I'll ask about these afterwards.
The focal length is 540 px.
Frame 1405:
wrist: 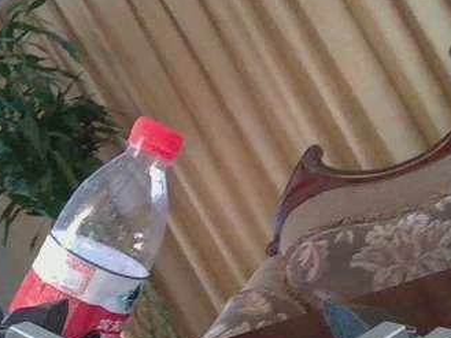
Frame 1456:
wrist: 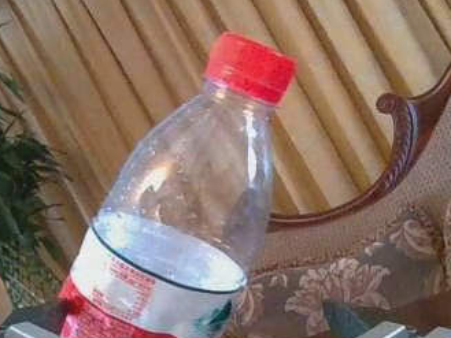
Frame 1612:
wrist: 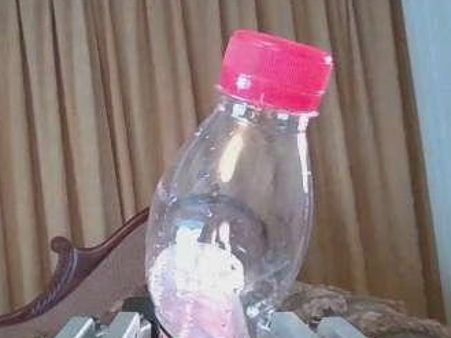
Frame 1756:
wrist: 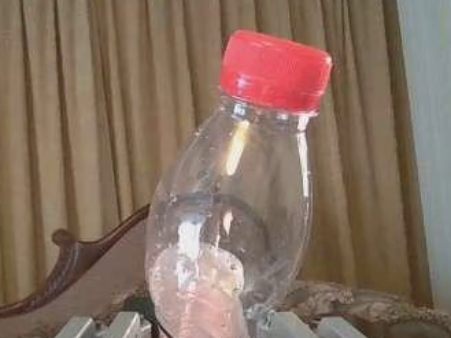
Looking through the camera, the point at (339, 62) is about 2.72 m away.
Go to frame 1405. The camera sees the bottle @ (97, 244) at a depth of 0.30 m.
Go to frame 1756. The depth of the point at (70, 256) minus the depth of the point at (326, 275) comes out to -0.72 m.
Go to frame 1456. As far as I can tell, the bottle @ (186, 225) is 0.19 m from the camera.
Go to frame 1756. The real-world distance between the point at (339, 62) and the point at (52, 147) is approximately 1.44 m.
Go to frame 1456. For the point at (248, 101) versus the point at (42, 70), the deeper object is the point at (42, 70).
